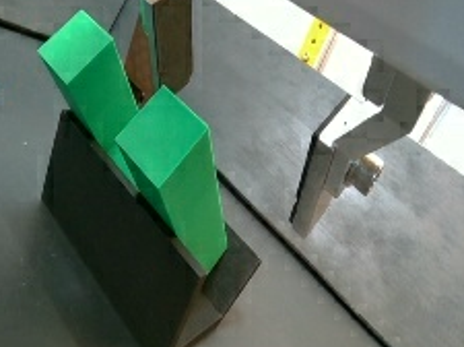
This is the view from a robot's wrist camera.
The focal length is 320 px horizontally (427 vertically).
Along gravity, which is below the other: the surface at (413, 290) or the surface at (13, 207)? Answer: the surface at (13, 207)
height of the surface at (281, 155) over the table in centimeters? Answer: 5.4 cm
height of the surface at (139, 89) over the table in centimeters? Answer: 2.7 cm
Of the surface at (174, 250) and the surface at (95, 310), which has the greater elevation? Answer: the surface at (174, 250)
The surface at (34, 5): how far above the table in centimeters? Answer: 2.8 cm
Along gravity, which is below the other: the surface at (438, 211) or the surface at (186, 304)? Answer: the surface at (186, 304)
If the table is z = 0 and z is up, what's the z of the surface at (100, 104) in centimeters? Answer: 6.5 cm
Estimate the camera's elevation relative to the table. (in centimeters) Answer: 12.2 cm
